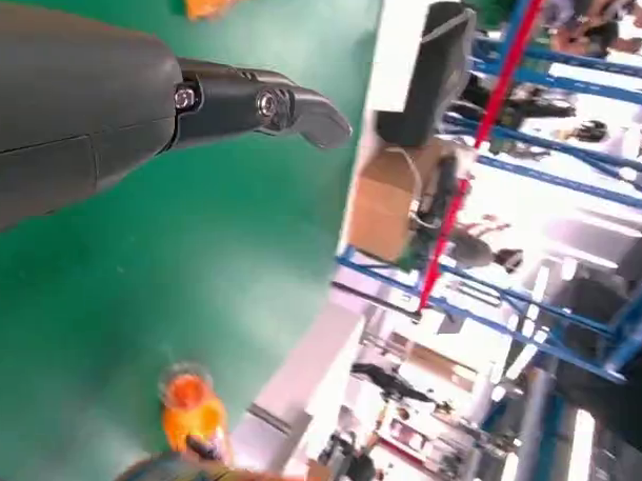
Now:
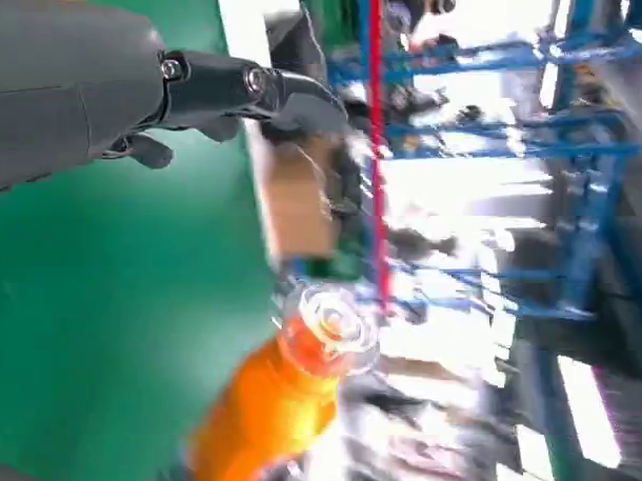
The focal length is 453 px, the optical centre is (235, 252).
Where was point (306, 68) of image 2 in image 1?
[448, 75]
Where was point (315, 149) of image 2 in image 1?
[422, 155]
